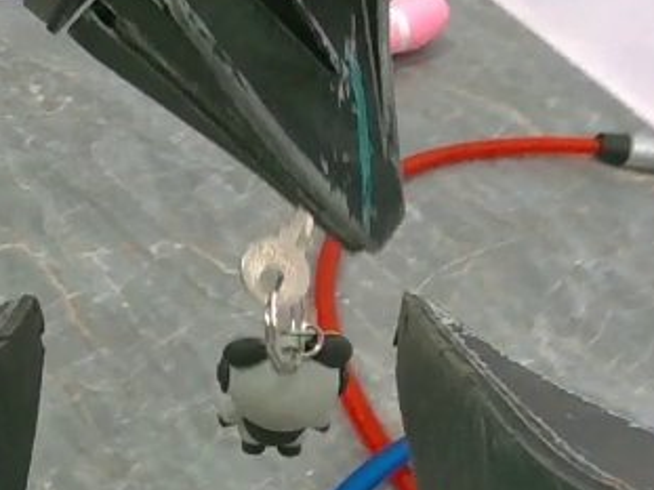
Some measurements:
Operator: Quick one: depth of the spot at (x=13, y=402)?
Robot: About 4.8 inches.
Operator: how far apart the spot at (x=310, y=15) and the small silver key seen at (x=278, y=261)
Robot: About 2.0 inches.
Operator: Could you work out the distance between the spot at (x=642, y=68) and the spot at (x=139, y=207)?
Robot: About 18.3 inches.
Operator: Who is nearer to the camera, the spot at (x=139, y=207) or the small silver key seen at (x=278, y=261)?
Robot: The small silver key seen at (x=278, y=261).
